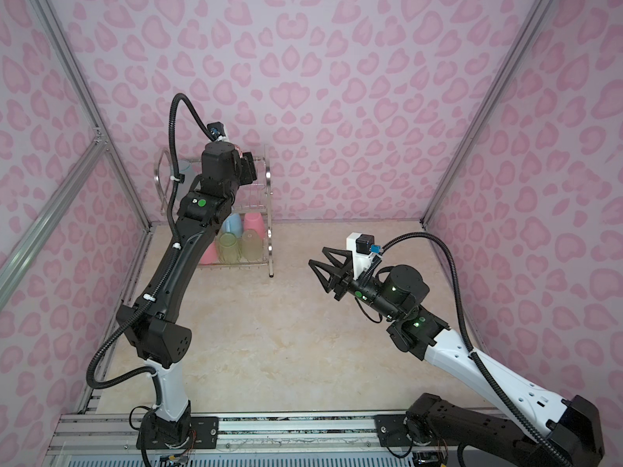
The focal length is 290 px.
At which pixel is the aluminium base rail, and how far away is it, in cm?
(264, 436), 75.1 cm
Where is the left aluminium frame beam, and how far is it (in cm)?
(99, 144), 90.7 cm
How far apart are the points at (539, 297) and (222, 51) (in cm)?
106.0
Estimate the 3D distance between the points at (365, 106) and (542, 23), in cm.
43.1
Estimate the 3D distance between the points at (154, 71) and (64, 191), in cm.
41.3
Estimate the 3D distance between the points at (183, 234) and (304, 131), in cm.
64.2
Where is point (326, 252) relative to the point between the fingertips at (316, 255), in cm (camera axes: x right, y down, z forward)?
2.4, -0.6, 1.2
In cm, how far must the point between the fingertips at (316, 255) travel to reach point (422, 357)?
28.6
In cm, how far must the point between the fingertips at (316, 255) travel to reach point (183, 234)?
30.6
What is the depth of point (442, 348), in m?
0.507
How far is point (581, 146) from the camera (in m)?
0.654
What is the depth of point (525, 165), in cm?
79.4
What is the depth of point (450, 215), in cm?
112.5
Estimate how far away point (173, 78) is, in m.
0.847
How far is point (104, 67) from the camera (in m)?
0.814
